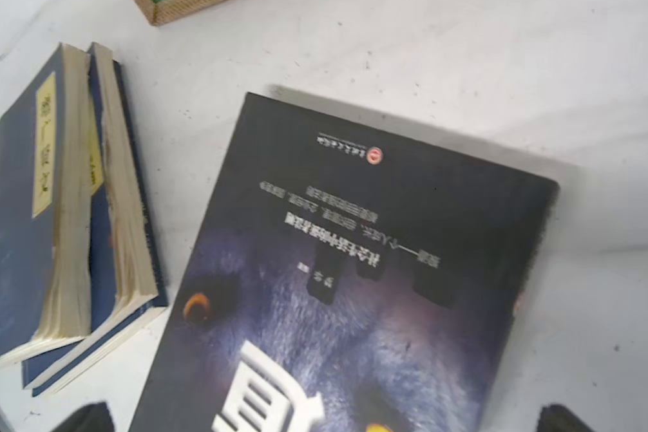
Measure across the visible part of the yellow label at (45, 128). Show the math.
True span: about 9.0 cm
Edge pixels: (42, 211), (47, 78)
Span in pixels = sqrt((47 - 42)^2 + (211 - 78)^2) = 133 px
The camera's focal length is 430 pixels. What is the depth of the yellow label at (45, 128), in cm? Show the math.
Depth = focal length * true span / span in pixels = 430 * 9.0 / 133 = 29.1 cm
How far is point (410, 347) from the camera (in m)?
0.152
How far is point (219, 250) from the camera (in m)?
0.211
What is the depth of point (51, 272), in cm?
24.7
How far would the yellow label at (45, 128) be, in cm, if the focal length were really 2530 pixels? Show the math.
Depth = focal length * true span / span in pixels = 2530 * 9.0 / 133 = 171.2 cm
